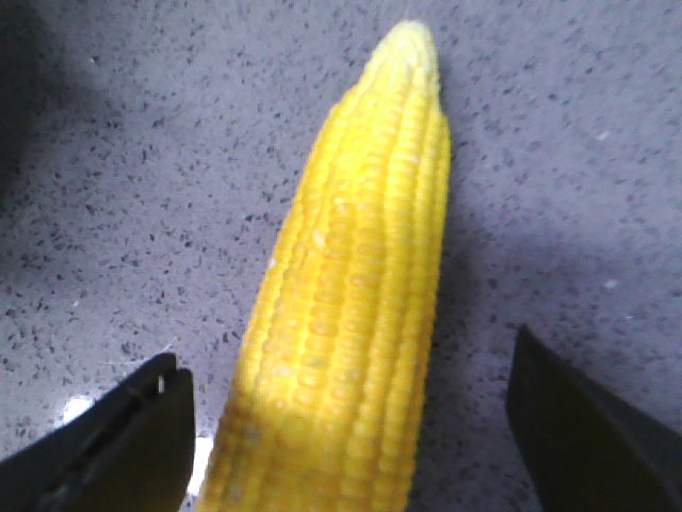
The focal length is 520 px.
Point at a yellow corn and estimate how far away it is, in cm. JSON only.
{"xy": [318, 432], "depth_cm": 11.8}
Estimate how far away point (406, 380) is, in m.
0.13
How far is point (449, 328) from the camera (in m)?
0.17
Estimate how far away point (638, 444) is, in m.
0.07
